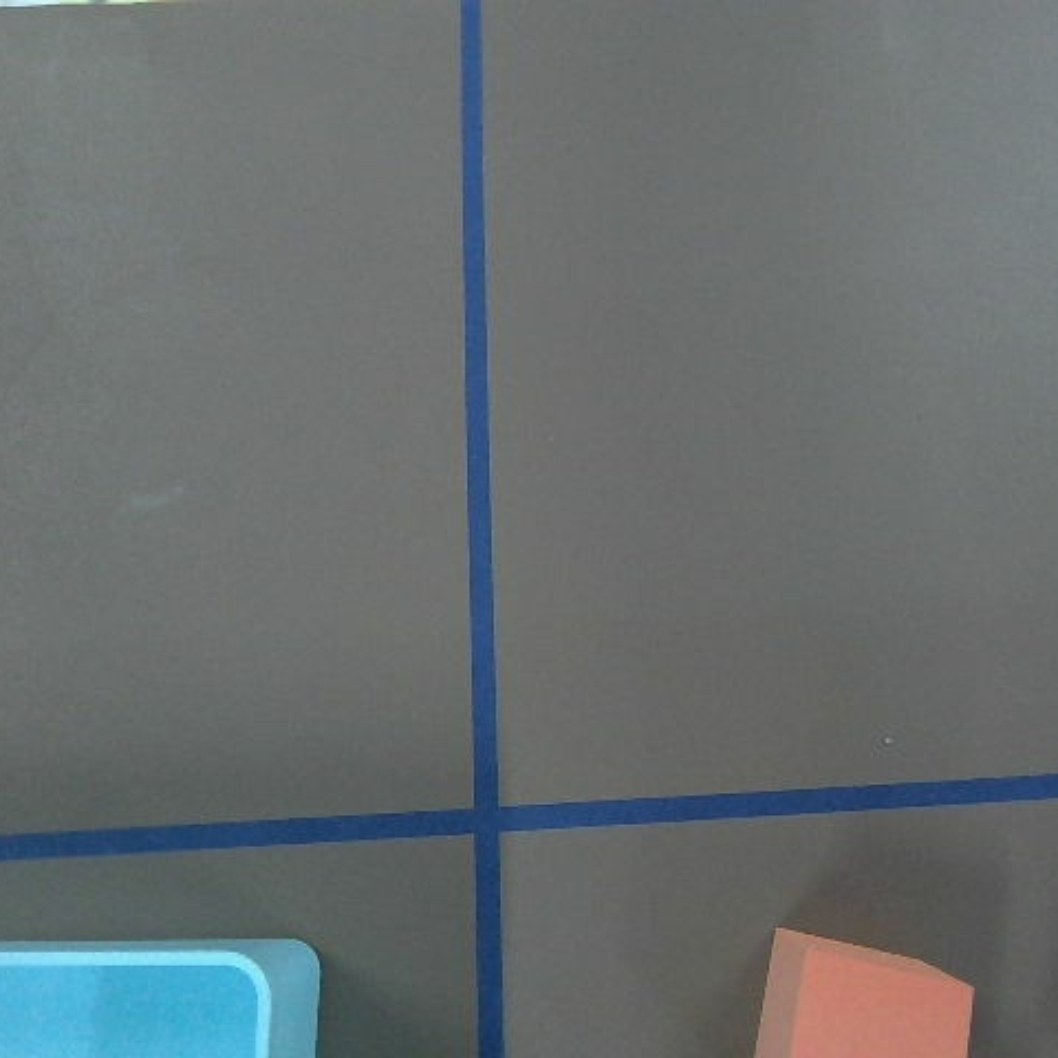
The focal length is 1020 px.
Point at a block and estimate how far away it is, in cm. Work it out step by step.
Pixel: (840, 1001)
Edges: (764, 992), (970, 1015)
Size in pixels = sqrt((970 - 764)^2 + (1015 - 992)^2) = 207 px
Actual size ≈ 7.7 cm
Distance = focal length * actual size / size in pixels = 1020 * 7.7 / 207 = 37.9 cm
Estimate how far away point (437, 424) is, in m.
0.46
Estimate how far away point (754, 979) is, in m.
0.41
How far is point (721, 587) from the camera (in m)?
0.45
